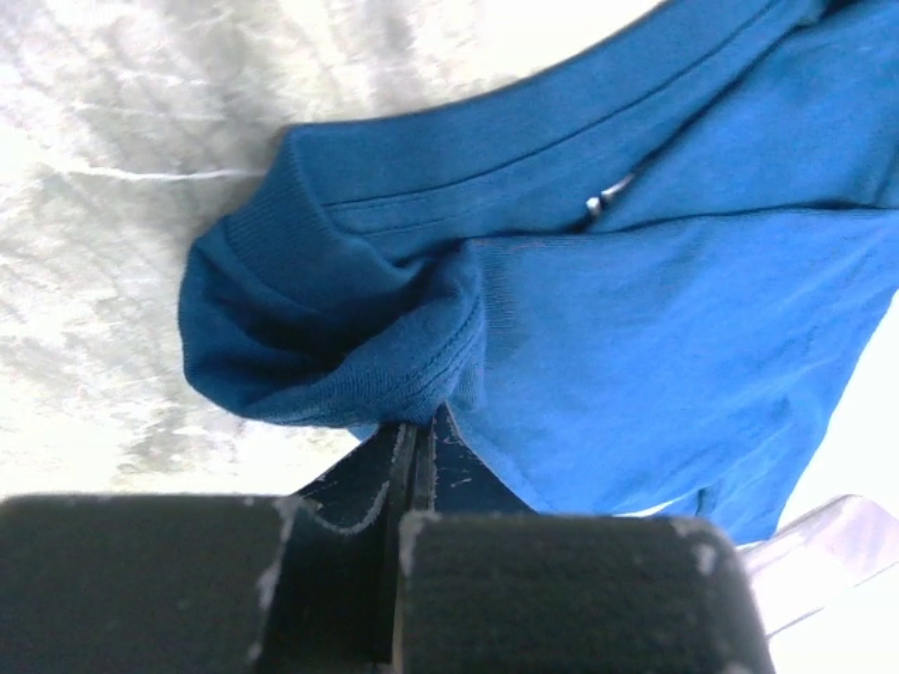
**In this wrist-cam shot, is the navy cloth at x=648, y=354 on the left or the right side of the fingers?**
right

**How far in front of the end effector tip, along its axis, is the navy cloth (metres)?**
0.040

